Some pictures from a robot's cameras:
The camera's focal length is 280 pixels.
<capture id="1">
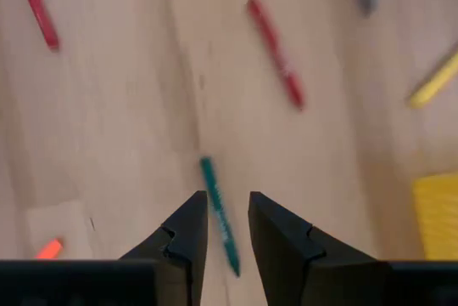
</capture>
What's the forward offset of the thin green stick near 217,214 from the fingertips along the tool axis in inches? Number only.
2.8

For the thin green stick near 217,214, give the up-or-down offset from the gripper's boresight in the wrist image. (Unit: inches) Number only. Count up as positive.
-2.0

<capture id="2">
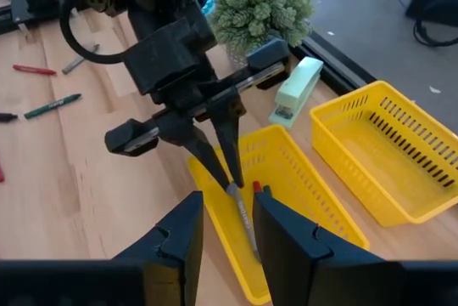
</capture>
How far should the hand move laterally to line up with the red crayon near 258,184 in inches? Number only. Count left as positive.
-2.0

